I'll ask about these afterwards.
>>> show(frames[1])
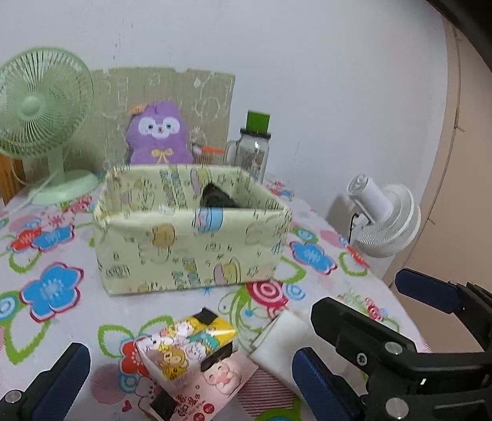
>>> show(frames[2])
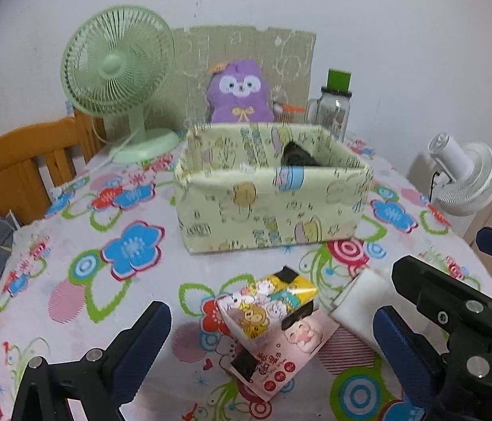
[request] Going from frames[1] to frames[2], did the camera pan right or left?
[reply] Left.
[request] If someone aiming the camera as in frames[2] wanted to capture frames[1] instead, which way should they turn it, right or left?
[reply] Right.
